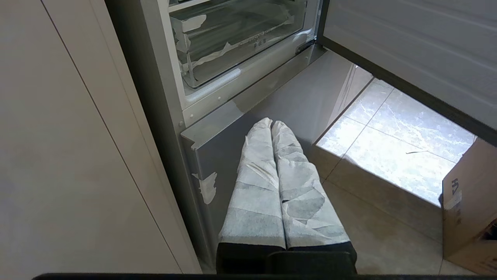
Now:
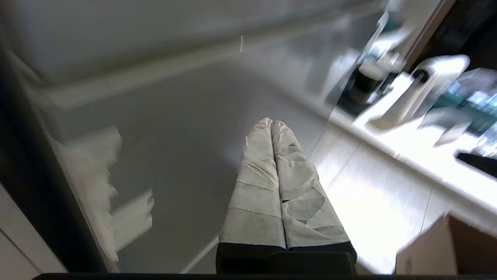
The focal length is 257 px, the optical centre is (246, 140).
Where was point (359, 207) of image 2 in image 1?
[396, 143]
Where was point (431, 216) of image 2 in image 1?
hidden
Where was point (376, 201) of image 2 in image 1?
[415, 137]
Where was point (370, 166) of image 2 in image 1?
[408, 106]
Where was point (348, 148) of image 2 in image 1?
[384, 92]
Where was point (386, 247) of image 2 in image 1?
[425, 177]
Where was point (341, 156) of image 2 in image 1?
[375, 100]
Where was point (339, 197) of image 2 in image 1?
[375, 135]
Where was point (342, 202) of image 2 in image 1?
[378, 139]
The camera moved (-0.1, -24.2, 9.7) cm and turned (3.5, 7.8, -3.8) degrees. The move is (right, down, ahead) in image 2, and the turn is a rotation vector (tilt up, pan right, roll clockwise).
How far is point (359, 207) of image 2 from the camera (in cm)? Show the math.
Match in image 1: (396, 143)
Lens distortion: small
Without the rotation = (396, 143) rotated by (-3.5, -7.8, 3.8) degrees = (352, 166)
Shift in y = 166 − 207 = -41 px
Pixels from centre = 166 − 140 = 26 px
Depth = (focal length × move down − pixels from centre × move ahead) / shift = (257 × (-24.2) − 26 × 9.7) / (-41) = (-6219.4 − 252.2) / (-41) = -6471.6 / (-41) = 157.8 cm
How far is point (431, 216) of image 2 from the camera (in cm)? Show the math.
Match in image 1: hidden, so can't triangulate
Depth ≈ 155.1 cm
